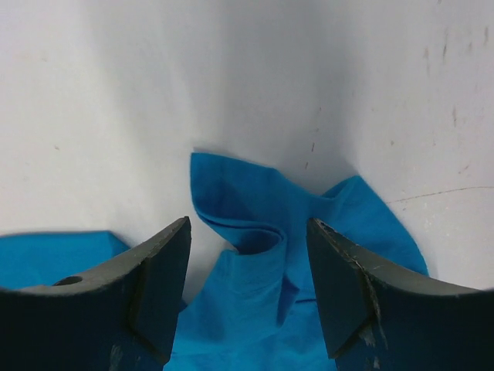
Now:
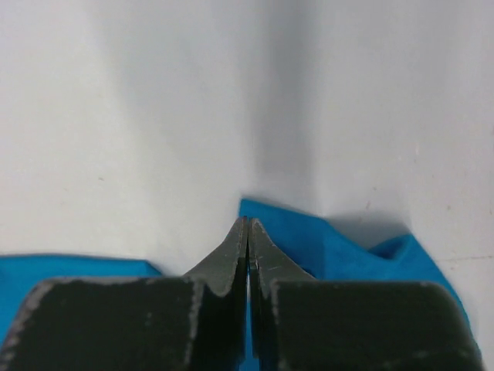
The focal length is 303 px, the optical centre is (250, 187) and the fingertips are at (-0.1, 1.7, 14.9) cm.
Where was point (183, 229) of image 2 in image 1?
[140, 193]
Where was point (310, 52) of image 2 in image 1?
out of view
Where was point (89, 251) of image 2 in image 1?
[54, 226]
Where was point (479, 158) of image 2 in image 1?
[416, 85]
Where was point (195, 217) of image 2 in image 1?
[150, 179]
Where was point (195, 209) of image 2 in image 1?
[149, 170]
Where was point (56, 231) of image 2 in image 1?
[22, 208]
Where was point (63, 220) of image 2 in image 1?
[27, 196]
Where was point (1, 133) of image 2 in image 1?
out of view
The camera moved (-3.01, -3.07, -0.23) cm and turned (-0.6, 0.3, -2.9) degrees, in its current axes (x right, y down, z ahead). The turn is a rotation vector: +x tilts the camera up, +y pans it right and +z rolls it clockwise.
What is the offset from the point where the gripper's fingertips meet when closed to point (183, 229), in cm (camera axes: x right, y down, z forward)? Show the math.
In image 1: (140, 193)
Lens distortion: small
Corrected for the turn = (140, 193) rotated by (0.6, -0.3, 2.9) degrees = (138, 184)
Disparity in x = 138 - 183 = -45 px
Pixels from centre = 138 - 250 = -112 px
Depth = (focal length × move right - pixels from centre × move ahead) / disparity = (303 × (-3.01) - (-112) × (-0.23)) / (-45) = (-912.03 - 25.76) / (-45) = -937.79 / (-45) = 20.8 cm
Right of the camera = (x - centre x) × depth / focal length = (183 - 250) × 20.8 / 303 = -4.6 cm
Down from the camera = (y - centre y) × depth / focal length = (229 - 187) × 20.8 / 303 = 2.9 cm
From the fingertips = (right, down, depth) - fingertips = (-4.6, 2.9, 20.8) - (-0.1, 1.7, 14.9) = (-4.5, 1.2, 5.9) cm
Would closing now pinch that exact spot? no
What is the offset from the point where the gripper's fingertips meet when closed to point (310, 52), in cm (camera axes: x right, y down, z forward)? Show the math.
In image 1: out of view, so can't triangulate
Depth ≈ 14.3 cm
Right of the camera = (x - centre x) × depth / focal length = (310 - 250) × 14.3 / 303 = 2.8 cm
Down from the camera = (y - centre y) × depth / focal length = (52 - 187) × 14.3 / 303 = -6.4 cm
From the fingertips = (right, down, depth) - fingertips = (2.8, -6.4, 14.3) - (-0.1, 1.7, 14.9) = (2.9, -8.1, -0.6) cm
Would closing now pinch that exact spot? no
